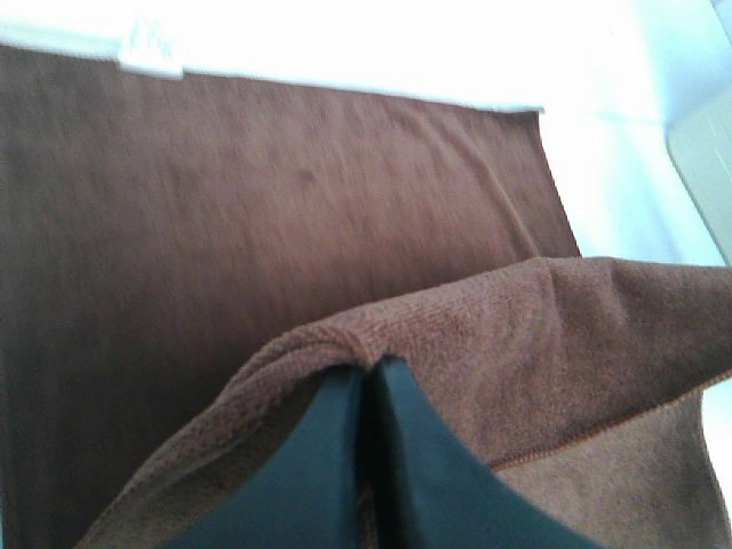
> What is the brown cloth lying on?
The brown cloth is lying on a white surface.
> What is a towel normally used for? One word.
Drying
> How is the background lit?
Very bright and overexposed
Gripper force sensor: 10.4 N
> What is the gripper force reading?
10.4 N
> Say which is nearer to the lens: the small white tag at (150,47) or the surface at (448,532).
the surface at (448,532)
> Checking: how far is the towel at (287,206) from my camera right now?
~28.3 centimeters
